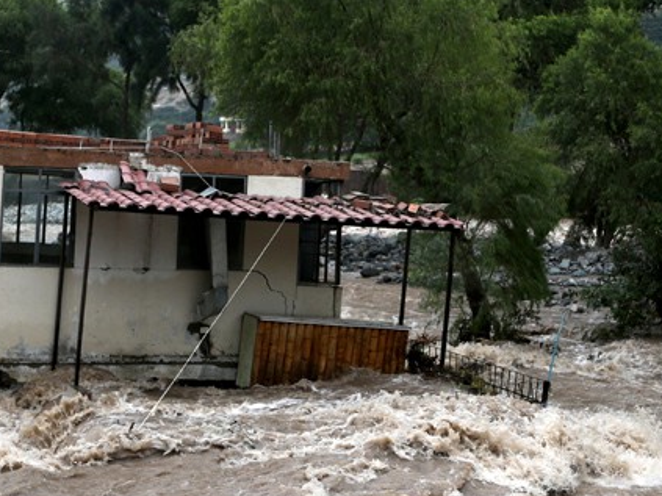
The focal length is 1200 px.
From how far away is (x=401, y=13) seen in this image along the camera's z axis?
25.4 metres

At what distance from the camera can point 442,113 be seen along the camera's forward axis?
2408cm

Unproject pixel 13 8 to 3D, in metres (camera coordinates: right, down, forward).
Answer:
(-13.66, -10.30, 51.62)

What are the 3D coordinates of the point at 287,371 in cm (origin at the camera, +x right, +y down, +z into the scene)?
(-58, 164, 1589)

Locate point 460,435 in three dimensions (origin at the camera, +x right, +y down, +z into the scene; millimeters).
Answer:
(1398, 2021, 12905)

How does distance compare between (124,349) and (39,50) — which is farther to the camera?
(39,50)

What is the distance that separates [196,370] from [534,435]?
5.02m

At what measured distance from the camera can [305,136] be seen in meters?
27.3

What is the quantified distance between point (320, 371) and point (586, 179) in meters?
14.9

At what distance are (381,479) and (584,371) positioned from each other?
1027 cm

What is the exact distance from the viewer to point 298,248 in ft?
55.3

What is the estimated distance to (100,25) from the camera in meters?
51.5

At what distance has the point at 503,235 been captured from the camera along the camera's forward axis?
74.4 ft

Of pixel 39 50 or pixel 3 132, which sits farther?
pixel 39 50

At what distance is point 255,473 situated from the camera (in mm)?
11982

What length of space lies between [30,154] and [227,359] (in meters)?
3.77

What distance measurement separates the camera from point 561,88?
1179 inches

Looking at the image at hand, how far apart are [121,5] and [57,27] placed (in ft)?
10.6

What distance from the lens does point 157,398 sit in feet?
49.2

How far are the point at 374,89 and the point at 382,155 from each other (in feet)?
4.60

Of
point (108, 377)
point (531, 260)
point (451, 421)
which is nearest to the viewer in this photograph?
point (451, 421)

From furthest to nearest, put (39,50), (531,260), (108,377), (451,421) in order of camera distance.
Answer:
(39,50), (531,260), (108,377), (451,421)

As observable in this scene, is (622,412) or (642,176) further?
(642,176)
